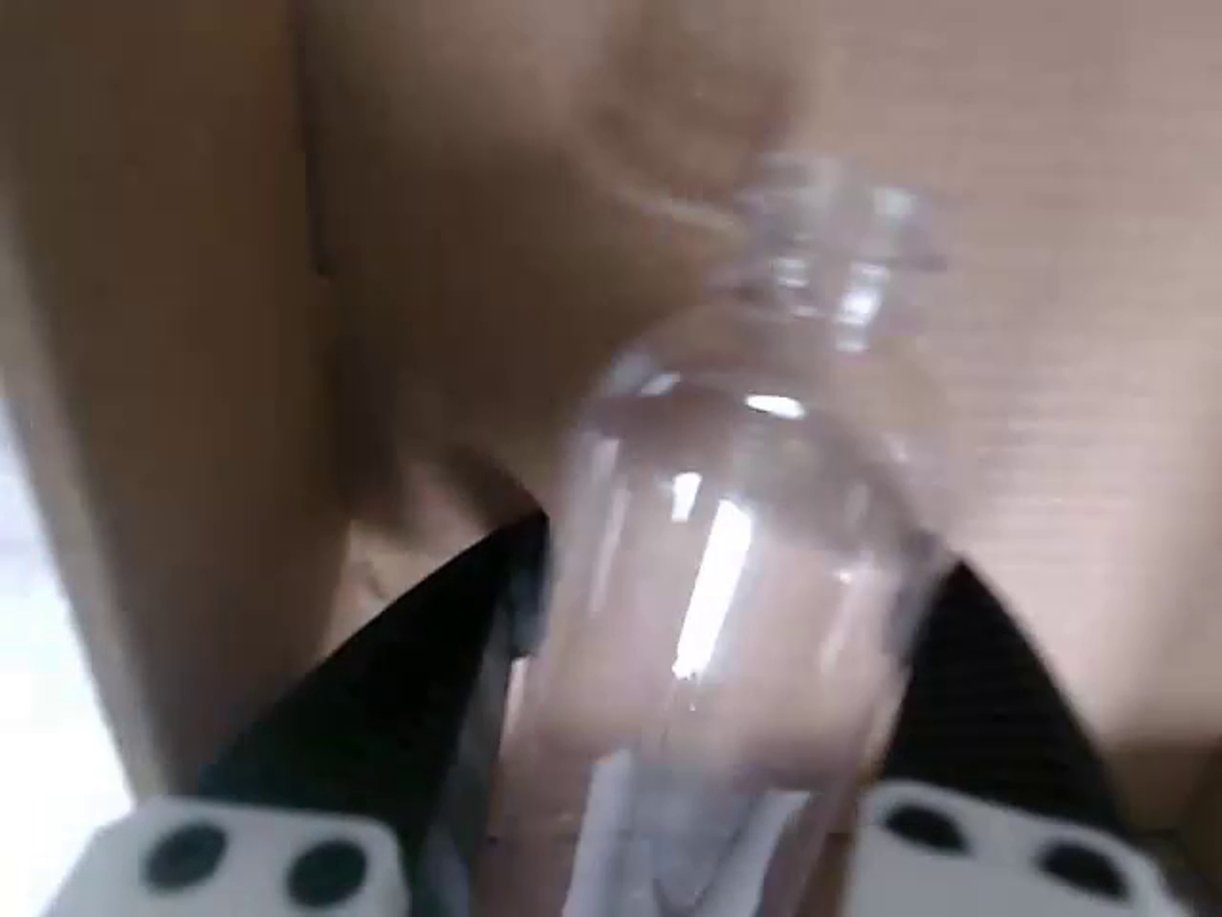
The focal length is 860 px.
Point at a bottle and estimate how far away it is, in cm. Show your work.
Location: (753, 520)
Edge pixels: (560, 514), (928, 584)
Apparent span = √((928 - 560)² + (584 - 514)²) = 375 px
Real span ≈ 5.4 cm
Distance = focal length · real span / apparent span = 860 · 5.4 / 375 = 12.4 cm
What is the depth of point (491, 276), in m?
0.119
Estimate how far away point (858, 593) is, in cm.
12.4
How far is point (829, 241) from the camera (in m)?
0.114
